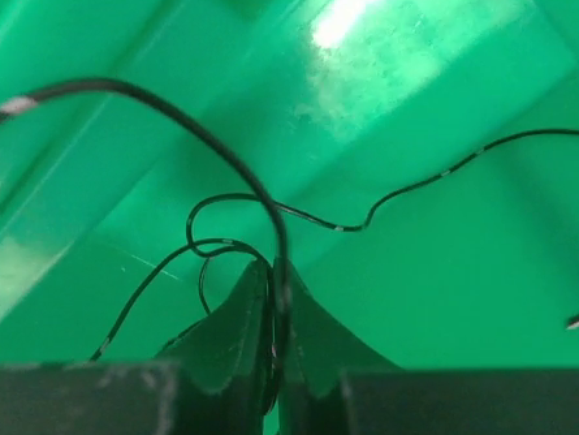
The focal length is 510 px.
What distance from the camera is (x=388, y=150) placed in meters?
0.161

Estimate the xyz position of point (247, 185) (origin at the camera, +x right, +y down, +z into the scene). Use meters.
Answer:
(-0.014, -0.010, 0.166)

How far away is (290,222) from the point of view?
17.9 cm

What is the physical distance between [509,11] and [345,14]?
0.141 feet

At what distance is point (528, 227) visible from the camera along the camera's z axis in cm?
14.5

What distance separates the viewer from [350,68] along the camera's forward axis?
0.141 metres

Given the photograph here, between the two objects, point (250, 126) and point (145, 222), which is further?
point (145, 222)

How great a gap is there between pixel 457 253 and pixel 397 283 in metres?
0.022

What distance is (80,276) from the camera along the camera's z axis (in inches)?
6.54

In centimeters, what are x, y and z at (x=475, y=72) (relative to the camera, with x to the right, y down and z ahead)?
(5.3, -4.1, 14.4)

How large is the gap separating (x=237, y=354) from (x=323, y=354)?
1.4 cm

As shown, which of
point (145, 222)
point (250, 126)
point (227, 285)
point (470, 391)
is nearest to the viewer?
point (470, 391)

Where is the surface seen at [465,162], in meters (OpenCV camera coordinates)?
(0.057, -0.018, 0.166)

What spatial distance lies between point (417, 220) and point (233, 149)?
67mm

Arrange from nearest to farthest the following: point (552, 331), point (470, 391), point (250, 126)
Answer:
point (470, 391) → point (552, 331) → point (250, 126)

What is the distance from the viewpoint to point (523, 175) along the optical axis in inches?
6.03

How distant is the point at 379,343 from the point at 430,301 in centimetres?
2.1

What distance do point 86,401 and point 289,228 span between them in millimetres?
150

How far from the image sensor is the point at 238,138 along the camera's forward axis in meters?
0.152

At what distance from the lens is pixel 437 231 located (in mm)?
166

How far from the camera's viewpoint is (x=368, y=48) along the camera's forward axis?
13.7 centimetres

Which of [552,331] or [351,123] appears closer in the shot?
[552,331]

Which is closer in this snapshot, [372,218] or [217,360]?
[217,360]
